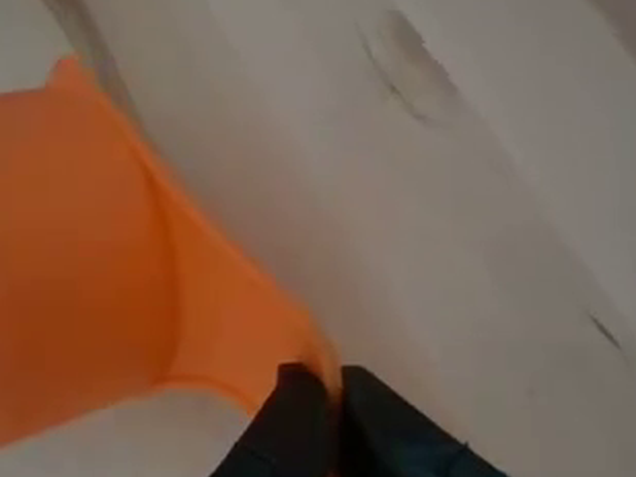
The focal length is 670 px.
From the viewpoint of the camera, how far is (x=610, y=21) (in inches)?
7.23

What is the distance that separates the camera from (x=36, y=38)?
23.1cm

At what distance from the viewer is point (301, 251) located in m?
0.190

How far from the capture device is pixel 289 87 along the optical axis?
0.664 feet

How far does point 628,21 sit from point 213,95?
0.384 ft

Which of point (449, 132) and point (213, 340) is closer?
point (213, 340)

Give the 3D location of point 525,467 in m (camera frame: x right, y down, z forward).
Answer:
(0.051, 0.056, 0.163)

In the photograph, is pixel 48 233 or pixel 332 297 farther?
pixel 332 297

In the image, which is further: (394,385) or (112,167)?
(394,385)

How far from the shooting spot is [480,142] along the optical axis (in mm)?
184

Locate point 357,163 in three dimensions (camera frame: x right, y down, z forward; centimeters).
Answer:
(1.1, -2.1, 19.2)

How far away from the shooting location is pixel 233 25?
212 millimetres

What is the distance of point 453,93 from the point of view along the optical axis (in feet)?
0.622

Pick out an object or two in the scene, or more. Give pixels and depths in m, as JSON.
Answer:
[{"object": "orange cup", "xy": [11, 278], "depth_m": 0.118}]

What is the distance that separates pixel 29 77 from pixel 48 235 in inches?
5.08

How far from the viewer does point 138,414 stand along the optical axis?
0.190 m

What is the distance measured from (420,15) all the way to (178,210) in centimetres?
10.4

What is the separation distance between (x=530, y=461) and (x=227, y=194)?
111 mm
